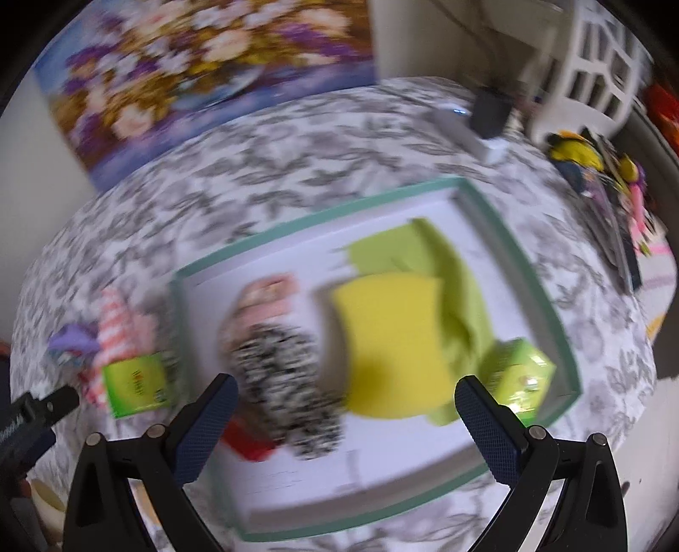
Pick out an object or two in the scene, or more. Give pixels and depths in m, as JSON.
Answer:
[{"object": "pink scrunchie", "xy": [263, 302], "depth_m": 0.183}, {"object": "teal-rimmed white tray", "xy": [548, 306], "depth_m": 0.171}, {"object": "red tape roll", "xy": [251, 442], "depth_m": 0.140}, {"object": "green cloth", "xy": [458, 293], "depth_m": 0.182}, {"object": "black adapter", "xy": [488, 119], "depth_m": 0.223}, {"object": "yellow sponge", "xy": [391, 331], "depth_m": 0.165}]

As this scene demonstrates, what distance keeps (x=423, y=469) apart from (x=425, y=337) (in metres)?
0.10

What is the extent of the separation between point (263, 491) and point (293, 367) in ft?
0.39

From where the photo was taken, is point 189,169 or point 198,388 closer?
point 198,388

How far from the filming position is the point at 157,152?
33.2 centimetres

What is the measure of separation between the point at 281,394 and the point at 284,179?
235 mm

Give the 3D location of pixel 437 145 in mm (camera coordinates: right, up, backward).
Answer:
(122, 201, -284)

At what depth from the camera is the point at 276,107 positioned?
13.69 inches

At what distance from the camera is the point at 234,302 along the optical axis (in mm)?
215

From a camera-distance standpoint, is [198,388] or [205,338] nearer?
[198,388]

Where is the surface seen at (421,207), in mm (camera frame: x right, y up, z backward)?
(77, 91, -240)

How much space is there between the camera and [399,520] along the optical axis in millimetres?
142

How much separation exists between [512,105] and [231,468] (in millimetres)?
470

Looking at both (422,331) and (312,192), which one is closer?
(422,331)

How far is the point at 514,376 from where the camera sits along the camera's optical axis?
152 mm

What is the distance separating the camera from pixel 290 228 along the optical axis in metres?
0.21

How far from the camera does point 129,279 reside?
0.24 meters

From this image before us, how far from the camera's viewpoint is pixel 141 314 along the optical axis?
0.22m
